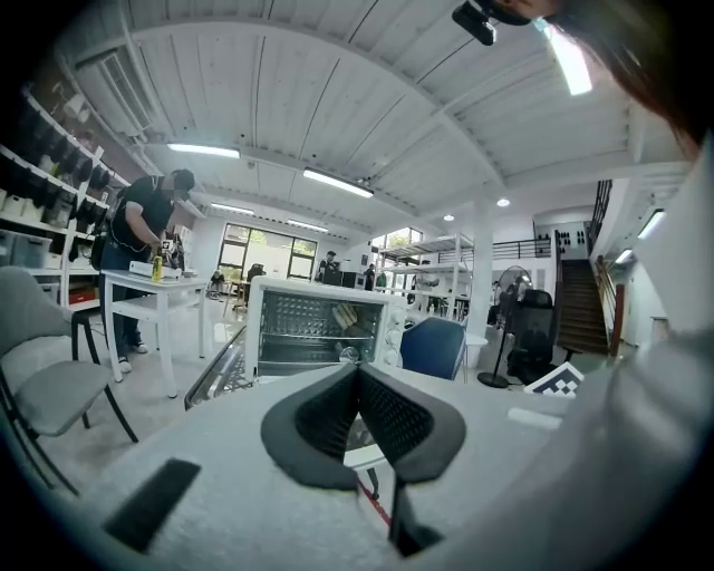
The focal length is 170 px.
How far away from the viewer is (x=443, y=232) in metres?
5.241

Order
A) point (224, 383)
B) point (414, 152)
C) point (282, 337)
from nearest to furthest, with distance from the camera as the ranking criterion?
point (224, 383), point (282, 337), point (414, 152)

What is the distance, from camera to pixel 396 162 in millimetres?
2275

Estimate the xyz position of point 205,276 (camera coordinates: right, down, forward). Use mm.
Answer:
(-4417, -140, 3932)

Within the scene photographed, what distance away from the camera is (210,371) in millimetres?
337

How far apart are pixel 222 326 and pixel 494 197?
510.4 centimetres

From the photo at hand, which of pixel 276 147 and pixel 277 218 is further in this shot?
pixel 277 218

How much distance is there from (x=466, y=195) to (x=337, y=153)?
2355mm

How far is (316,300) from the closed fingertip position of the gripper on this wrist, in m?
0.548

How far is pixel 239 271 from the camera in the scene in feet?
14.268

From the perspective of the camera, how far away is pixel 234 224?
4178mm

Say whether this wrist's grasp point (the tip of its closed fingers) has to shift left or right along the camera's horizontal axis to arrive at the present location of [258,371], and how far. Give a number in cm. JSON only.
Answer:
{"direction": "left", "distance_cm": 25.7}

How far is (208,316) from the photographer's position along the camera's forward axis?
8.801 feet

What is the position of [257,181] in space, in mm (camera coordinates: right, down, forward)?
(-2210, -2205, 3075)

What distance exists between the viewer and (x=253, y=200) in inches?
144.67

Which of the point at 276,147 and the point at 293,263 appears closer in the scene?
the point at 276,147

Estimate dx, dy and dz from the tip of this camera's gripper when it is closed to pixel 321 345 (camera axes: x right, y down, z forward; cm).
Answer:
(-14.8, 20.2, 52.4)

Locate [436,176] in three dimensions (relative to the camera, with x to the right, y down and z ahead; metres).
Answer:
(1.343, -1.764, 2.426)

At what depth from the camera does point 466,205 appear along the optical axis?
8.790 feet

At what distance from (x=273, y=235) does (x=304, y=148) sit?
2.920 m

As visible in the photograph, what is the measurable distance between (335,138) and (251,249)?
375.4cm

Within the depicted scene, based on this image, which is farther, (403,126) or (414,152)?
(414,152)

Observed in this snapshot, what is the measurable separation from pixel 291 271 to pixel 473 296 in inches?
177.35

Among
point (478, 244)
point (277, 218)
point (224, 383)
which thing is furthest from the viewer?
point (277, 218)

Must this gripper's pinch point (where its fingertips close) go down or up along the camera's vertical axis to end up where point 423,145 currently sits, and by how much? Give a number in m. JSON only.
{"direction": "up", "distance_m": 1.884}

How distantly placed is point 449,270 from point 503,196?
4.967ft

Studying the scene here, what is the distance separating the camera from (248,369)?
0.328 meters
